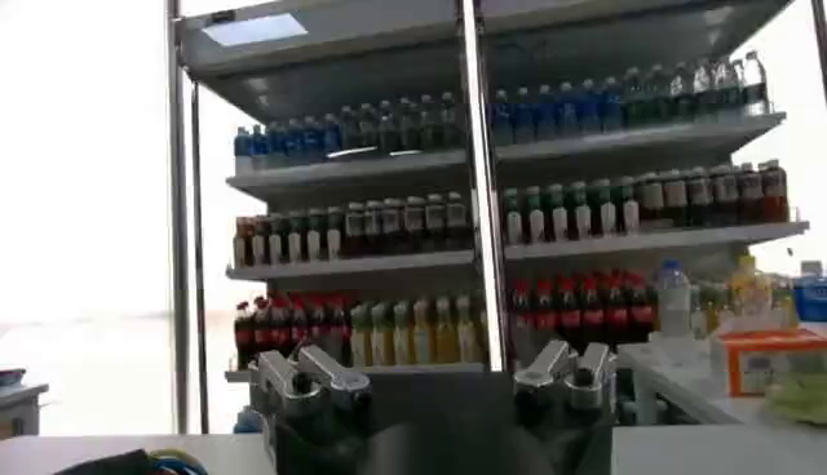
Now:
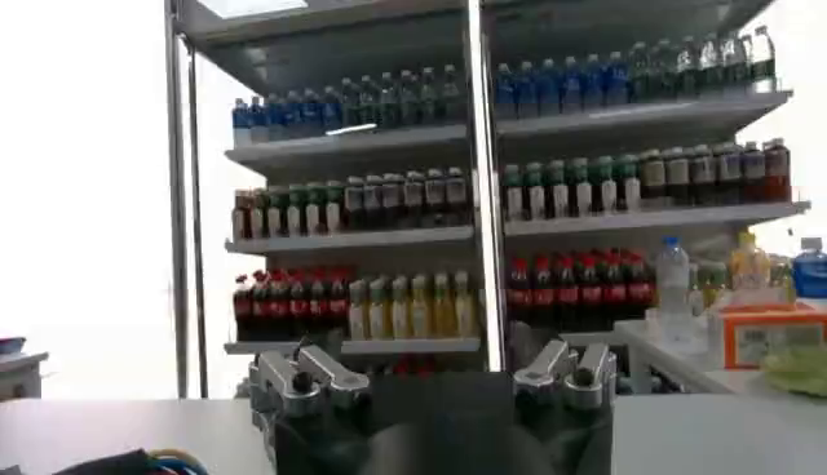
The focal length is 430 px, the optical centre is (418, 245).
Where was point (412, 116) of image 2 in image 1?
[412, 143]
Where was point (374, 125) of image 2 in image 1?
[374, 152]
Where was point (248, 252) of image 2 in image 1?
[249, 278]
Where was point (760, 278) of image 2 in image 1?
[762, 301]
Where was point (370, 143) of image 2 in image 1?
[370, 170]
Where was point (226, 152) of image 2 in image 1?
[228, 180]
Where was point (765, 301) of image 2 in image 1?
[767, 327]
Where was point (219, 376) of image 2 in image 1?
[219, 407]
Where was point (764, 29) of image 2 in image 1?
[754, 53]
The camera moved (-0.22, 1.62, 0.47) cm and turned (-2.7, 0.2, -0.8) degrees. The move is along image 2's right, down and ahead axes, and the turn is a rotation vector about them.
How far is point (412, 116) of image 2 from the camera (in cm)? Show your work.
In image 1: (412, 143)
Lens distortion: small
With the camera's turn undone = (412, 143) rotated by (2.7, -0.2, 0.8) degrees = (412, 121)
Parallax in y = 121 - 116 = 5 px, too small to triangulate
Depth by eye ≈ 150.5 cm
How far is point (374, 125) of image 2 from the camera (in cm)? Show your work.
In image 1: (374, 152)
Lens distortion: small
With the camera's turn undone = (374, 152) rotated by (2.7, -0.2, 0.8) degrees = (373, 130)
Parallax in y = 130 - 125 = 5 px, too small to triangulate
Depth by eye ≈ 152.4 cm
